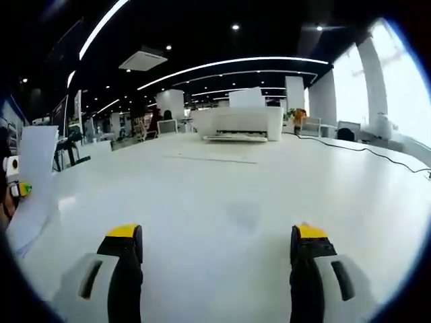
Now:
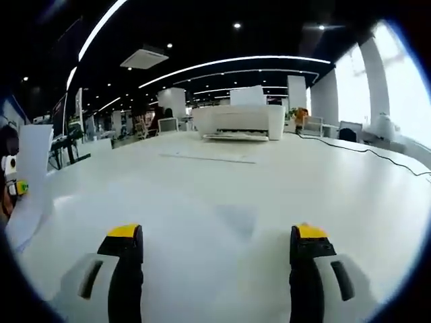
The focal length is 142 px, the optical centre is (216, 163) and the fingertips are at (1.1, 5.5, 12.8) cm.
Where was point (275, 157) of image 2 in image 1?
[274, 157]
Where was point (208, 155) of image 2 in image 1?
[209, 156]
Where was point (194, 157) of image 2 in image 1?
[195, 158]
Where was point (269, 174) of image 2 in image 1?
[269, 173]
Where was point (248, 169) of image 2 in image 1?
[249, 170]
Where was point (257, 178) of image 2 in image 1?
[258, 177]
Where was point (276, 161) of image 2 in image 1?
[275, 161]
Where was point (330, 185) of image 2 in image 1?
[328, 182]
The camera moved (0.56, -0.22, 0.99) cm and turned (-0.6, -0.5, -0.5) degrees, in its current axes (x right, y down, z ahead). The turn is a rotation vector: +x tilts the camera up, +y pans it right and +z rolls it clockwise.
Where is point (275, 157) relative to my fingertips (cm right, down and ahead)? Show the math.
Match in image 1: (274, 157)
Lens distortion: small
Corrected for the turn = (274, 157) rotated by (0.6, 0.5, 0.5) degrees = (276, 156)
Disparity in x = 276 − 275 = 1 px, too small to triangulate
Depth ≈ 34.0 cm
Right of the camera ≈ 15.1 cm
Down from the camera ≈ -1.6 cm
From the fingertips = (right, down, depth) − fingertips = (15.1, -1.6, 34.0) − (1.1, 5.5, 12.8) = (14.0, -7.1, 21.2) cm
Between the fingers? no
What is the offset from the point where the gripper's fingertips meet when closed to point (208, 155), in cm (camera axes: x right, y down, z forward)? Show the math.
Match in image 1: (209, 156)
Lens distortion: small
Corrected for the turn = (209, 156) rotated by (0.6, 0.5, 0.5) degrees = (210, 154)
Disparity in x = 210 − 208 = 2 px, too small to triangulate
Depth ≈ 38.3 cm
Right of the camera ≈ -2.1 cm
Down from the camera ≈ -2.0 cm
From the fingertips = (right, down, depth) − fingertips = (-2.1, -2.0, 38.3) − (1.1, 5.5, 12.8) = (-3.2, -7.5, 25.5) cm
Between the fingers? no
